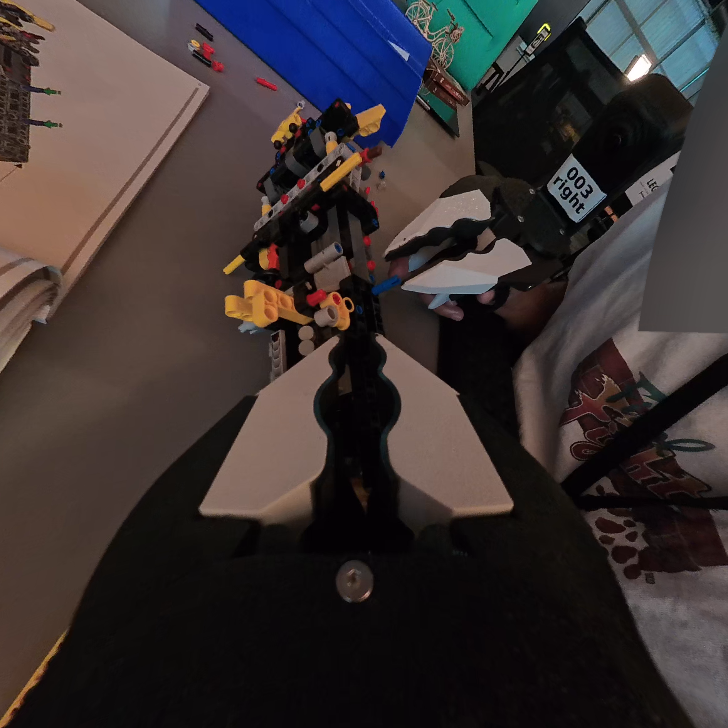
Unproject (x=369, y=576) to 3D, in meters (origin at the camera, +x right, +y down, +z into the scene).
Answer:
(0.001, 0.035, 0.052)

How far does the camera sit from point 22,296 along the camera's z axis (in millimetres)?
127

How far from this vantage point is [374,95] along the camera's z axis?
370mm

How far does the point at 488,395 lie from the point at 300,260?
218mm

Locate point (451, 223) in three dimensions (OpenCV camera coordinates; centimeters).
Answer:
(5.7, -9.1, 20.0)

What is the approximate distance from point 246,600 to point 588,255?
1.371 feet

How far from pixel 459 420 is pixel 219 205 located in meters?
0.245

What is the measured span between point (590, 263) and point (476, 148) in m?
1.099

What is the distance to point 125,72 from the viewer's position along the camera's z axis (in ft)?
0.780

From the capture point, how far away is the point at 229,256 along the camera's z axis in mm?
222

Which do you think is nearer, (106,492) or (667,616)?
(106,492)

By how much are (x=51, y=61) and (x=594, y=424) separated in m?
0.464

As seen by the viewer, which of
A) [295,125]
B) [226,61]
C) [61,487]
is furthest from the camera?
[226,61]

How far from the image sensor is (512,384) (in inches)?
13.42

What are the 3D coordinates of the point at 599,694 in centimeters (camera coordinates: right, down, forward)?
(3.0, 4.2, 3.9)

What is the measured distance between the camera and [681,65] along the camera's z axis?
15.084 feet

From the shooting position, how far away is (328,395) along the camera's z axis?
0.100 metres

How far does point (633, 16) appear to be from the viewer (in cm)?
451.6

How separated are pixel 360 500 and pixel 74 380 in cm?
14.3

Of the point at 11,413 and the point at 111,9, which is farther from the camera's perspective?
the point at 111,9

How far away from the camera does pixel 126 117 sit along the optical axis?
220 millimetres

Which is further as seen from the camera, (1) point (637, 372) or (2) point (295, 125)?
(1) point (637, 372)

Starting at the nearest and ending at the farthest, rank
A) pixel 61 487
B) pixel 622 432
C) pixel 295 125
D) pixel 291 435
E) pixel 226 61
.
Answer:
1. pixel 291 435
2. pixel 61 487
3. pixel 295 125
4. pixel 622 432
5. pixel 226 61
